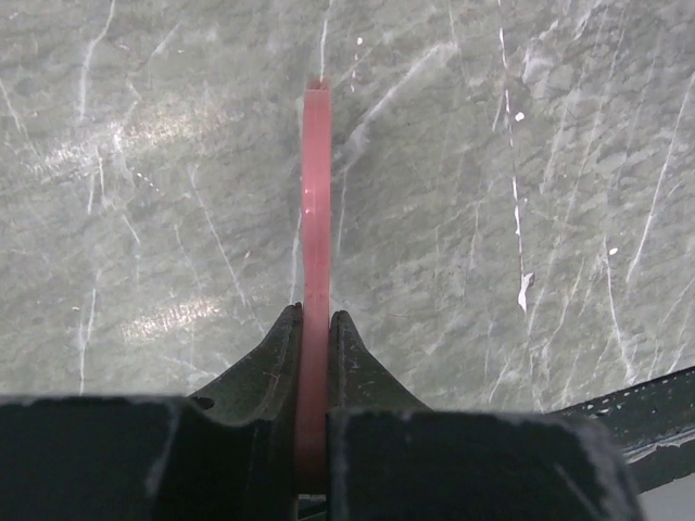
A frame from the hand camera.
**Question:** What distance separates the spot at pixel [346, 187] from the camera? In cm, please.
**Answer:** 32.2 cm or so.

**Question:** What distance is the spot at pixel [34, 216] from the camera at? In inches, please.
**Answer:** About 11.1 in from the camera.

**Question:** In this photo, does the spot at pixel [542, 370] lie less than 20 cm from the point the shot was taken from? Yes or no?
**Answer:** No

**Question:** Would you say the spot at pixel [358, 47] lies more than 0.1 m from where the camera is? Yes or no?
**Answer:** Yes

